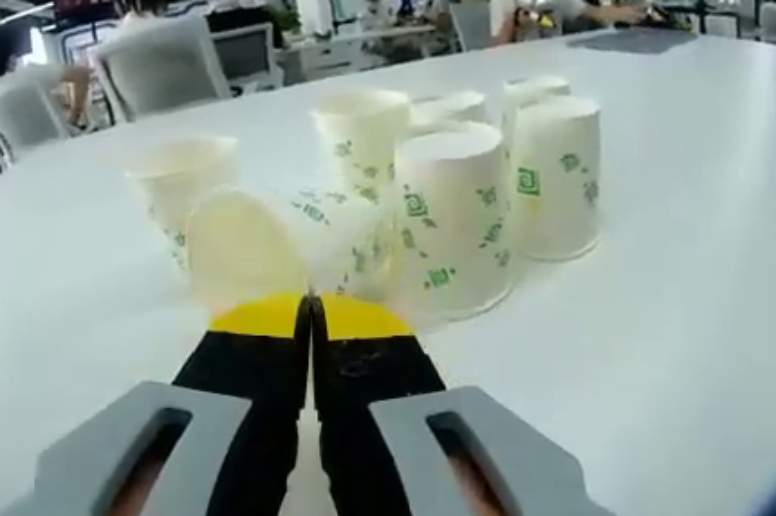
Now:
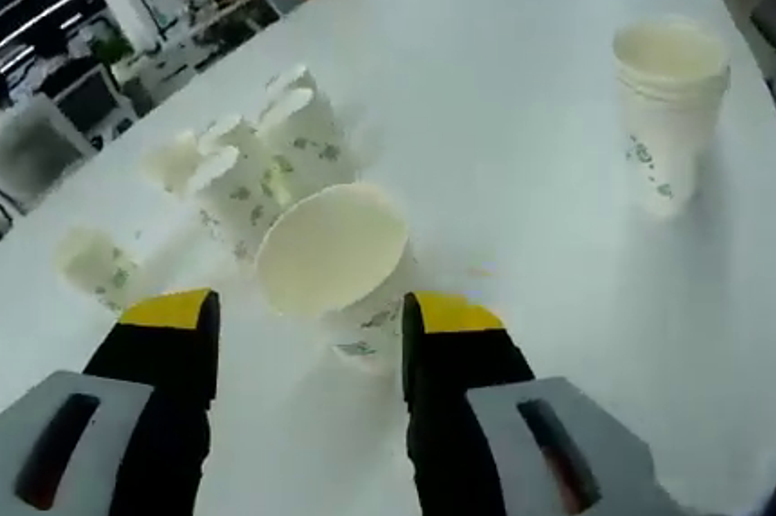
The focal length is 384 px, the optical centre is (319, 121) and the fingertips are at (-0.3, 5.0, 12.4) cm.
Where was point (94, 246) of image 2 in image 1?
[211, 170]
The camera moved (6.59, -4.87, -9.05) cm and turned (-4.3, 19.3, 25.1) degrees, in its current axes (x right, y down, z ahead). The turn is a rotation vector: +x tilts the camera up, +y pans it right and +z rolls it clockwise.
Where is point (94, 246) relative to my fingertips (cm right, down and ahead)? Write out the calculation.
In image 1: (211, 170)
Lens distortion: too large to triangulate
Depth ≈ 26.2 cm
Right of the camera ≈ -18.3 cm
Down from the camera ≈ 10.1 cm
Offset = (right, down, depth) − fingertips = (-18.3, 10.1, 26.2) − (-0.3, 5.0, 12.4) = (-18.0, 5.1, 13.8) cm
Between the fingers? no
